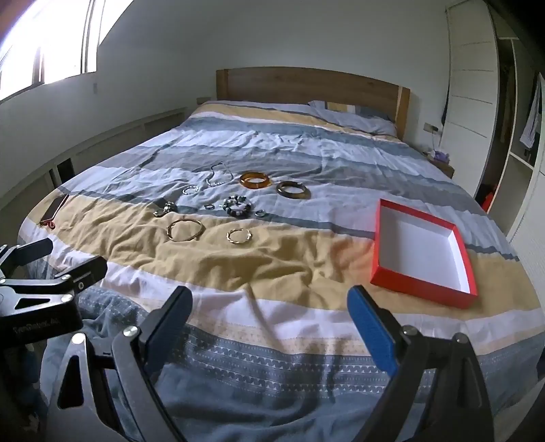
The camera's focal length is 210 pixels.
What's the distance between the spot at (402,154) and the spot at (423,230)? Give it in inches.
roughly 31.9 inches

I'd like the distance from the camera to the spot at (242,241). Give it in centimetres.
The camera is 33.2 centimetres from the spot at (242,241).

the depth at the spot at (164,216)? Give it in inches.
Maybe 15.6 inches.

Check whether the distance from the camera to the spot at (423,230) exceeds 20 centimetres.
yes

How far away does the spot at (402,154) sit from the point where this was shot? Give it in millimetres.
It's about 944 millimetres away.

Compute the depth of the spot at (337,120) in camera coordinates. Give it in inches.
Depth: 56.1 inches.

